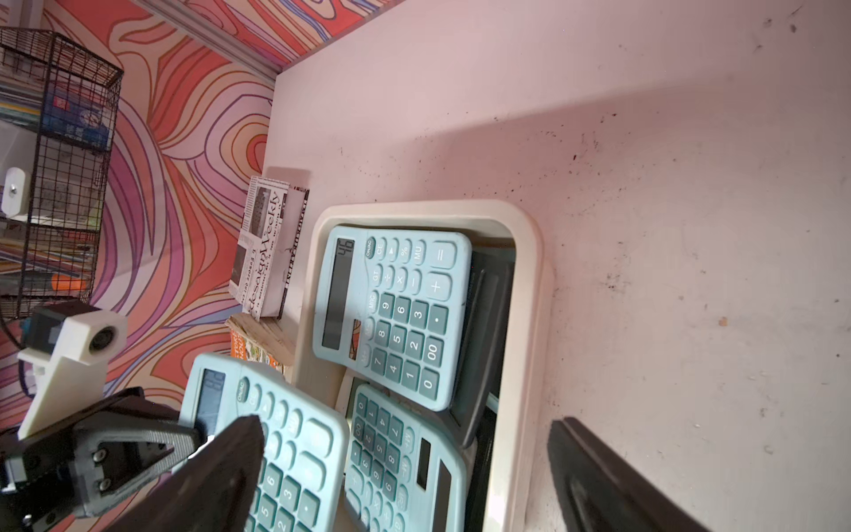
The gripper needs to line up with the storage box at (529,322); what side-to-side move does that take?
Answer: Right: 0.065 metres
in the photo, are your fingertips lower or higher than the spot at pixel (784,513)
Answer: Higher
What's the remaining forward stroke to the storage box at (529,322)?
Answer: Approx. 0.074 metres
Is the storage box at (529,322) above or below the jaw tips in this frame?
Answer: Above
